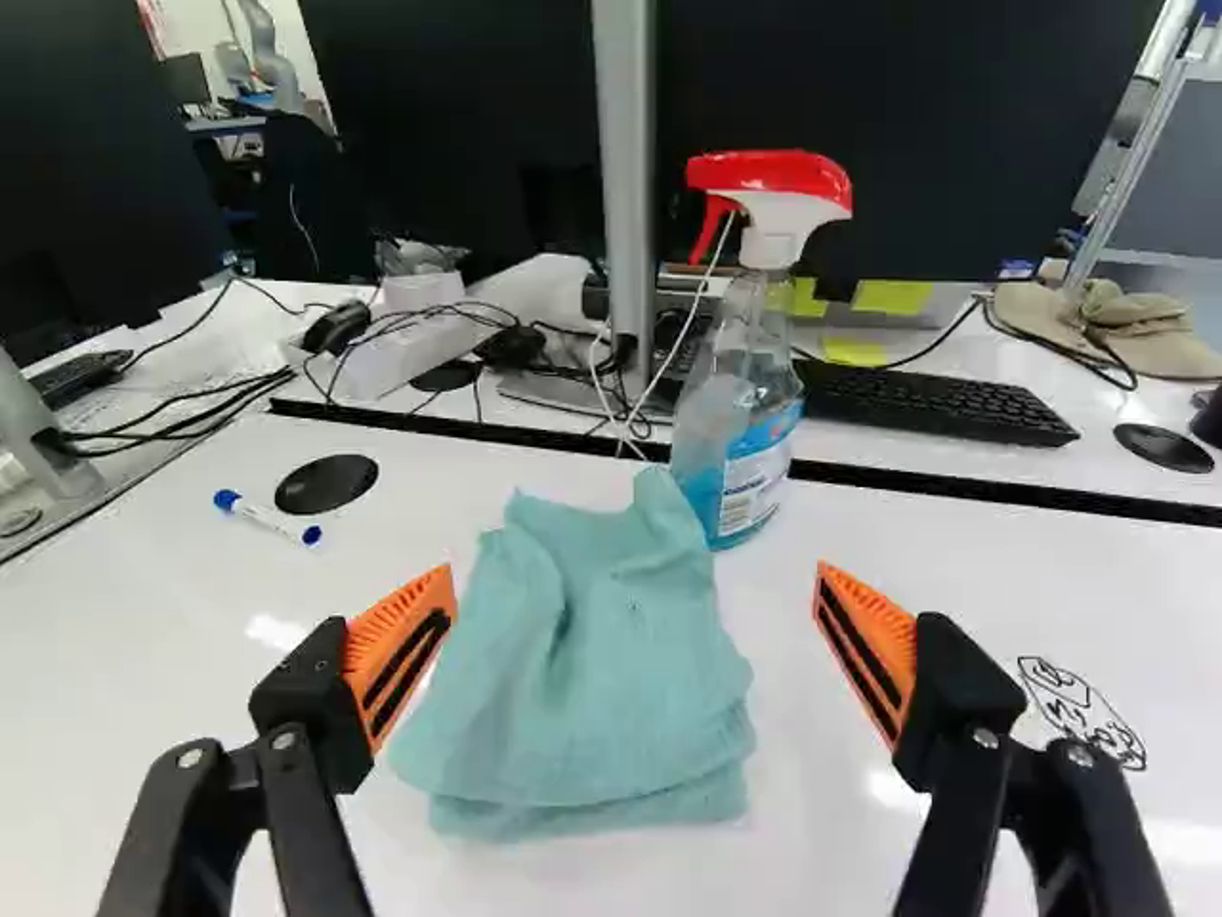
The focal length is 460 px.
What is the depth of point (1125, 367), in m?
0.591
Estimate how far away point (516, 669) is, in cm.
26.0
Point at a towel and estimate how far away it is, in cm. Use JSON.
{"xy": [571, 669], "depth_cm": 26.2}
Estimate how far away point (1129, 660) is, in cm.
29.4
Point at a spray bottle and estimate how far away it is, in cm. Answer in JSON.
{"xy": [736, 421], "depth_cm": 30.4}
